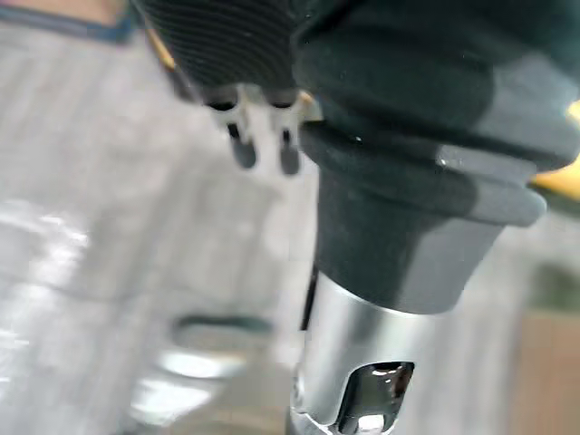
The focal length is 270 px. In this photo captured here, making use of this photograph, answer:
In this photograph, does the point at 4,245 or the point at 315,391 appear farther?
the point at 4,245

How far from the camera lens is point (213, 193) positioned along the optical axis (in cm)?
56.6

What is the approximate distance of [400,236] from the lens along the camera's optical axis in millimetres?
75

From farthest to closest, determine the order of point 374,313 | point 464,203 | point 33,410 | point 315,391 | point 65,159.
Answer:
point 65,159
point 33,410
point 315,391
point 374,313
point 464,203

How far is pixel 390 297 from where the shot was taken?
8.4 centimetres

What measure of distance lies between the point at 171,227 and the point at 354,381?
1.646 ft

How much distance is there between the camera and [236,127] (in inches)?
6.06

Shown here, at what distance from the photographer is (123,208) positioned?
0.535 m

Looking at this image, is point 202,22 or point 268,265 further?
point 268,265

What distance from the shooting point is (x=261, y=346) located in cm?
53.3

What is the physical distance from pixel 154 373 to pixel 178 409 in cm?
7.6

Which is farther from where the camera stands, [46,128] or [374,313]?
[46,128]

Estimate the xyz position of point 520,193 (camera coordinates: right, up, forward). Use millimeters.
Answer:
(53, 8, 66)

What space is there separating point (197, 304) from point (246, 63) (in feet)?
1.678

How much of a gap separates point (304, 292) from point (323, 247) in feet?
1.611

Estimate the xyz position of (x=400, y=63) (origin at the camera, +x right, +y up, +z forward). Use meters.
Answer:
(0.021, 0.033, 0.057)

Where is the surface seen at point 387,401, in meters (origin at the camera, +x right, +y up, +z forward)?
(0.043, -0.085, 0.134)

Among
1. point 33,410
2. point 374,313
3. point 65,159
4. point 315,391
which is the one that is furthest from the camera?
point 65,159

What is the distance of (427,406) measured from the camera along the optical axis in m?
0.573

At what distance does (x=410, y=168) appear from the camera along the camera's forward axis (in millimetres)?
65

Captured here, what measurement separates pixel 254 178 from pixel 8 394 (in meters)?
0.570

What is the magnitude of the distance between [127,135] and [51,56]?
0.234 metres

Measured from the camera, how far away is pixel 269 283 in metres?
0.555
